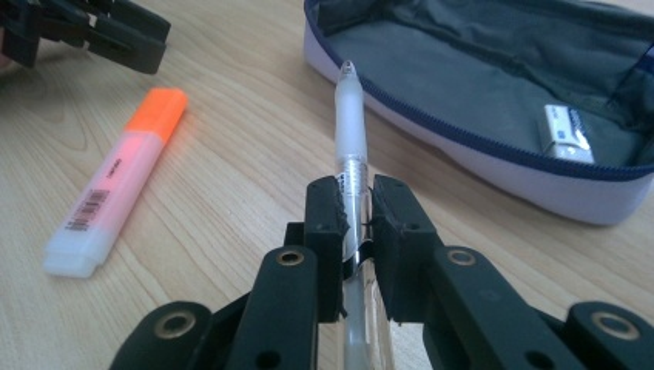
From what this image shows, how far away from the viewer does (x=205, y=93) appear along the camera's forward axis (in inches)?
9.23

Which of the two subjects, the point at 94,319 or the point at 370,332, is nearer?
the point at 370,332

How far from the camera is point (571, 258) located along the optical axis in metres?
0.151

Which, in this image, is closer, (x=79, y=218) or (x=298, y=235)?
(x=298, y=235)

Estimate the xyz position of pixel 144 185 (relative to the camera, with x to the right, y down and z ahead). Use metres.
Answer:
(-0.101, 0.001, 0.184)

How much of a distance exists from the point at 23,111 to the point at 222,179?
16.4 centimetres

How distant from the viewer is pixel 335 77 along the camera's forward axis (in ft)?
0.686

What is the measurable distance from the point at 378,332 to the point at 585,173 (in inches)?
4.38

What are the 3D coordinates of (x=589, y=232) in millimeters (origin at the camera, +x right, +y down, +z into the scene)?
(126, 23, 159)

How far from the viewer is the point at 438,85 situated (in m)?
0.218

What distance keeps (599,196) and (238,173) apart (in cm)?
17.1

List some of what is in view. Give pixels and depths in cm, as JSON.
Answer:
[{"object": "small white eraser-like block", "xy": [565, 133], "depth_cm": 17.4}, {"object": "orange highlighter", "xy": [119, 181], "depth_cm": 16.7}, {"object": "white pen", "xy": [349, 131], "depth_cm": 10.7}, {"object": "open grey pencil case", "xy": [494, 99], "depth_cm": 20.9}]

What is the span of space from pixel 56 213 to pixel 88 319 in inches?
2.69

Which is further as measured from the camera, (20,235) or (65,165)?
(65,165)

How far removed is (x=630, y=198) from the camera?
5.52 inches

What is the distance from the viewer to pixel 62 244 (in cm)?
14.6

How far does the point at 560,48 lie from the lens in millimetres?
215

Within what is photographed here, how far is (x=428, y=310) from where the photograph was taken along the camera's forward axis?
7.4 centimetres
